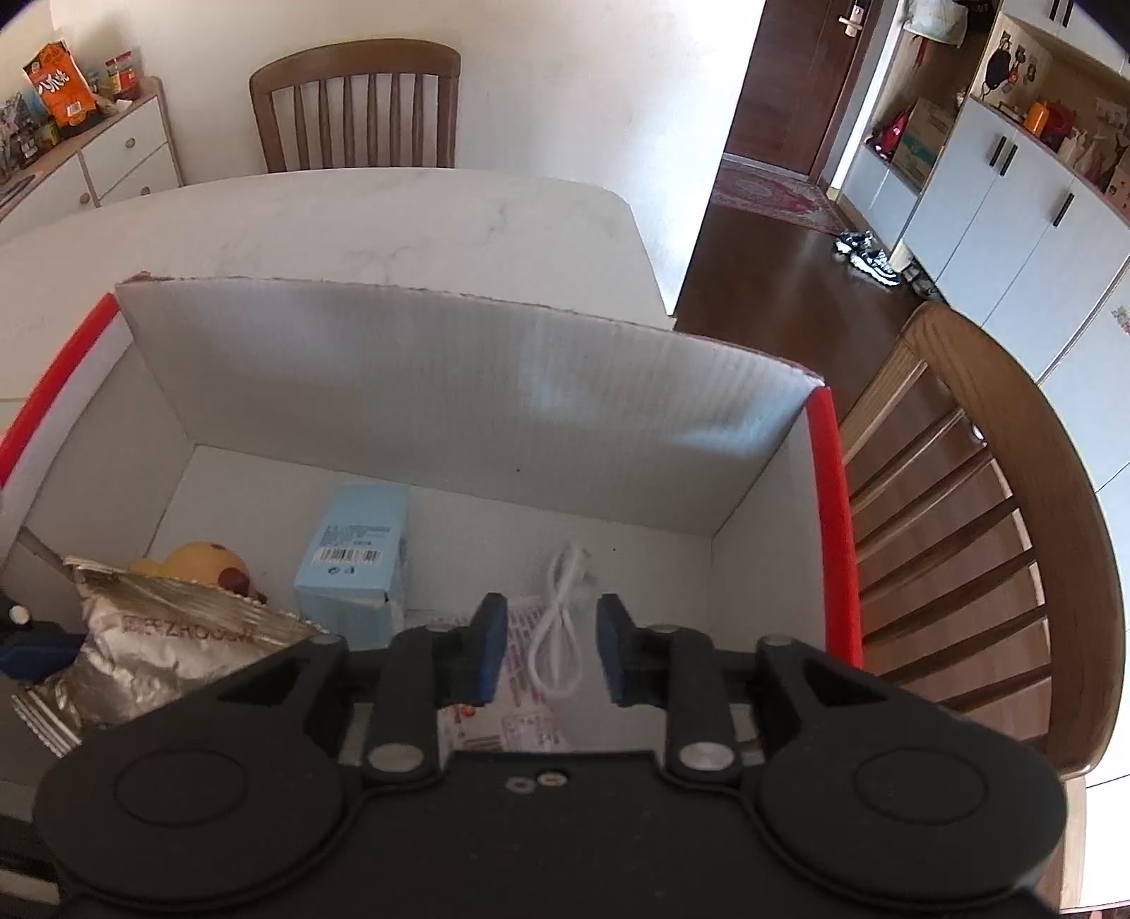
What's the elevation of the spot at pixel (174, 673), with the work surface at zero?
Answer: 3.2 inches.
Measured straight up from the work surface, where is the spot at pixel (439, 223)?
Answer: 0.0 inches.
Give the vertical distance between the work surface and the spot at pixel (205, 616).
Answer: 2.8 inches.
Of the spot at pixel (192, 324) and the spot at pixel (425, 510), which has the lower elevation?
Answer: The spot at pixel (425, 510).
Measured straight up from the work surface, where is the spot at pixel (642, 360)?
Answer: 3.9 inches.
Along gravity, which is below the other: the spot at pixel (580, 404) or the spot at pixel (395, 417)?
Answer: The spot at pixel (395, 417).
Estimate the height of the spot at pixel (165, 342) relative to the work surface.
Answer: 3.1 inches.
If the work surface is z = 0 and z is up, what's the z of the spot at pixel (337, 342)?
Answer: 3.3 inches.
